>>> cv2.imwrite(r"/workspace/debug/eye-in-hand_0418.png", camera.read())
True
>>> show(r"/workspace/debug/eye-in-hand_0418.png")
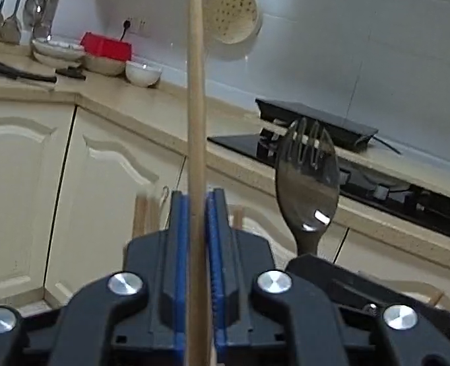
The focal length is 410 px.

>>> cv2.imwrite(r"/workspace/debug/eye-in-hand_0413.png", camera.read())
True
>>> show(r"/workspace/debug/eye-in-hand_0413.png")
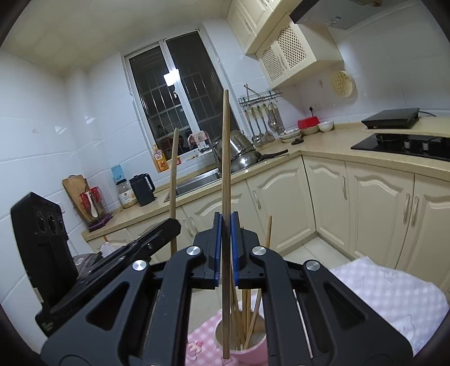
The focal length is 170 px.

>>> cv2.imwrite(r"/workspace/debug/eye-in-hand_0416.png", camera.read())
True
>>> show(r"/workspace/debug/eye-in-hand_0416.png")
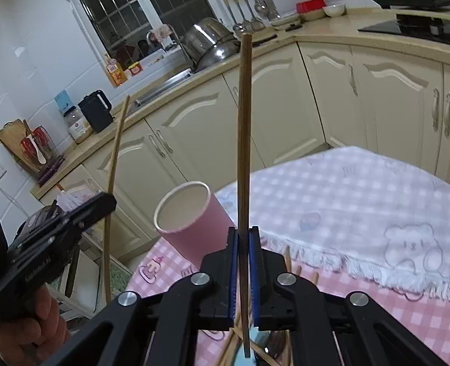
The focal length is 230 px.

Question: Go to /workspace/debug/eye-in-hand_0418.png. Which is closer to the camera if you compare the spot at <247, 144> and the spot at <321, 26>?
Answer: spot at <247, 144>

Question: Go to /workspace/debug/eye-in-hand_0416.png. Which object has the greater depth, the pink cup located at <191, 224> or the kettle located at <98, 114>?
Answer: kettle

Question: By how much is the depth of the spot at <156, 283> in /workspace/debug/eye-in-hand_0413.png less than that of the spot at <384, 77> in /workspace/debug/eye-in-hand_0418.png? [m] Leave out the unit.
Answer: 1.159

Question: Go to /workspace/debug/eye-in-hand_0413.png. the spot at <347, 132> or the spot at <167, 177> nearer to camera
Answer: spot at <347, 132>

